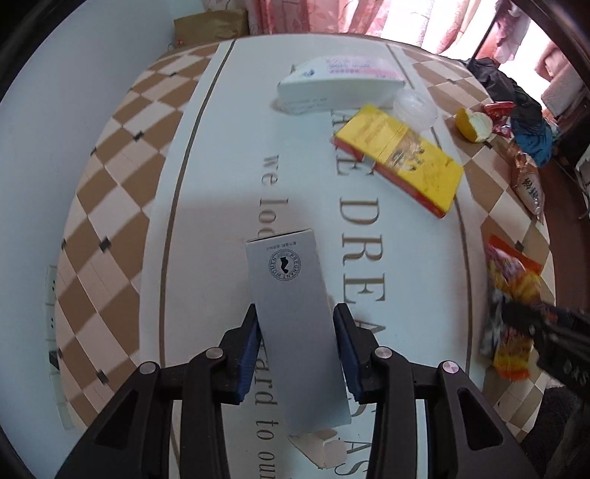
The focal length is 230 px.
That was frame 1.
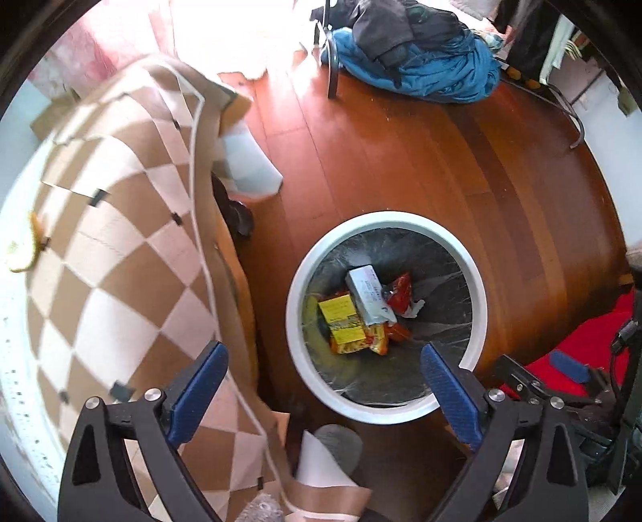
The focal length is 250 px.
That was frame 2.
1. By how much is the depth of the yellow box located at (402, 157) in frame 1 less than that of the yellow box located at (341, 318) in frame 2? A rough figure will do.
11 inches
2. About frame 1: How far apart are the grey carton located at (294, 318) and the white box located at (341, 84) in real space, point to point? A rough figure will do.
7 inches
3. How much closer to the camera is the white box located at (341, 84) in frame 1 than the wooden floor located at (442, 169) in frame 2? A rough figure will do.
17 inches
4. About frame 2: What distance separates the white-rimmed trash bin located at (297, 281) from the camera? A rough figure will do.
10 inches
